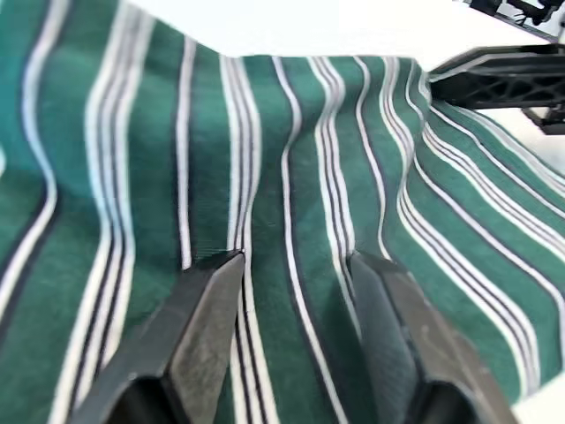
Compute the depth of the striped cloth near (290,159) in camera coordinates. Answer: 104 mm.
does the spot at (281,397) exceed 110 mm in distance from the camera
Reply YES or NO. Answer: NO.
What is the depth value of the spot at (310,146)? Answer: 112 mm.
The spot at (330,255) or the spot at (288,383), which one's closer? Answer: The spot at (288,383).
Work out how far the striped cloth near (290,159) is from the spot at (489,321). Answer: 92 mm.
Depth estimate for the spot at (276,336), please. Answer: 86 mm.
